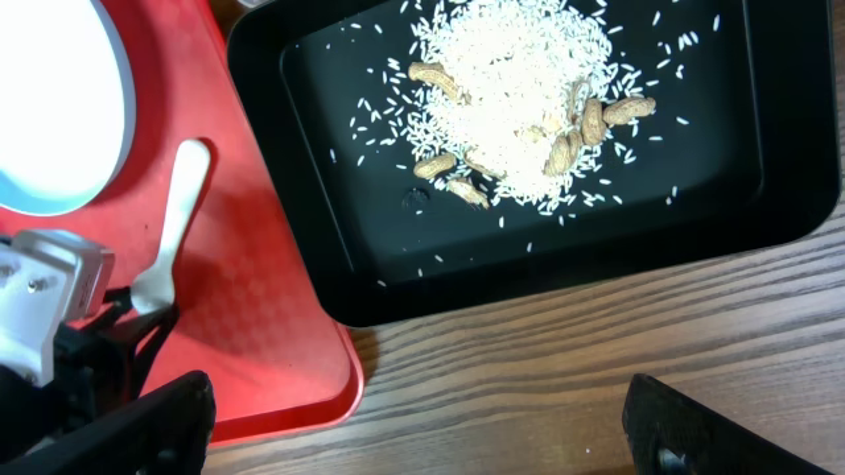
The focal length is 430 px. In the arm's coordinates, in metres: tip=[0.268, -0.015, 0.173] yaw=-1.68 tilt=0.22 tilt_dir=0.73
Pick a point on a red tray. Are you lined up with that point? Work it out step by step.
Red tray: pixel (256, 335)
Spot straight below the gripper: (468, 212)
Error right in the image ≈ -0.156 m
Error up in the image ≈ -0.104 m
Image right, in the arm's axes = (cos(yaw), sin(yaw)) = (cos(-1.68), sin(-1.68)) = (-0.109, -0.994)
Image up, in the arm's axes = (-sin(yaw), cos(yaw)) = (0.994, -0.109)
Move = error right × image right + error up × image up = -0.156 × (-0.109, -0.994) + (-0.104) × (0.994, -0.109) = (-0.086, 0.166) m
Goal = tip + move = (0.268, -0.015) + (-0.086, 0.166) = (0.182, 0.151) m
Distance to move = √((-0.086)² + 0.166²) = 0.187 m
Lined up (within 0.02 m)? 0.187 ≥ 0.02, so no
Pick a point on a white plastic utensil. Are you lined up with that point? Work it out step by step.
White plastic utensil: pixel (153, 290)
Spot straight below the gripper: (468, 212)
Error right in the image ≈ -0.234 m
Error up in the image ≈ -0.071 m
Image right, in the arm's axes = (cos(yaw), sin(yaw)) = (cos(-1.68), sin(-1.68)) = (-0.109, -0.994)
Image up, in the arm's axes = (-sin(yaw), cos(yaw)) = (0.994, -0.109)
Move = error right × image right + error up × image up = -0.234 × (-0.109, -0.994) + (-0.071) × (0.994, -0.109) = (-0.045, 0.240) m
Goal = tip + move = (0.268, -0.015) + (-0.045, 0.240) = (0.223, 0.225) m
Distance to move = √((-0.045)² + 0.240²) = 0.244 m
Lined up (within 0.02 m)? 0.244 ≥ 0.02, so no
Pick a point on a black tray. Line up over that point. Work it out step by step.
Black tray: pixel (749, 162)
Spot straight below the gripper: (468, 212)
Error right in the image ≈ 0.150 m
Error up in the image ≈ 0.035 m
Image right, in the arm's axes = (cos(yaw), sin(yaw)) = (cos(-1.68), sin(-1.68)) = (-0.109, -0.994)
Image up, in the arm's axes = (-sin(yaw), cos(yaw)) = (0.994, -0.109)
Move = error right × image right + error up × image up = 0.150 × (-0.109, -0.994) + 0.035 × (0.994, -0.109) = (0.018, -0.153) m
Goal = tip + move = (0.268, -0.015) + (0.018, -0.153) = (0.286, -0.168) m
Distance to move = √(0.018² + (-0.153)²) = 0.154 m
Lined up before the move (within 0.02 m)? 0.154 ≥ 0.02, so no
